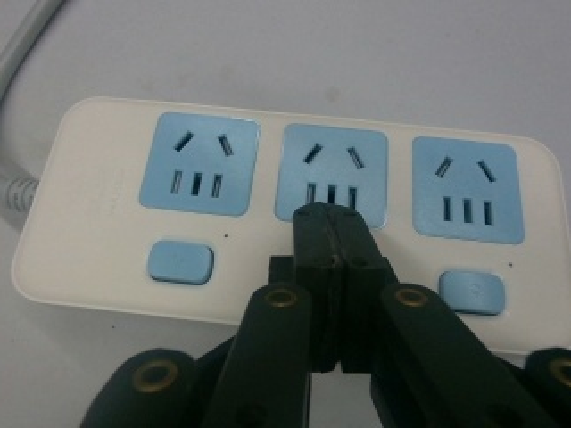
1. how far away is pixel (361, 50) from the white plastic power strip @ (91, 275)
0.145 meters.
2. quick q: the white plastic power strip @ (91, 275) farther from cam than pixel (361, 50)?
No.
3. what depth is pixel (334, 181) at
0.122 meters.
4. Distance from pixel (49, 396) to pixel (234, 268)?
0.079 meters.
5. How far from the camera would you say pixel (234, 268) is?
0.113 meters.
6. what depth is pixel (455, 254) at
0.114 meters.
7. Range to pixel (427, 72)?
0.173 meters.
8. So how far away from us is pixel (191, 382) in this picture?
0.056 meters.
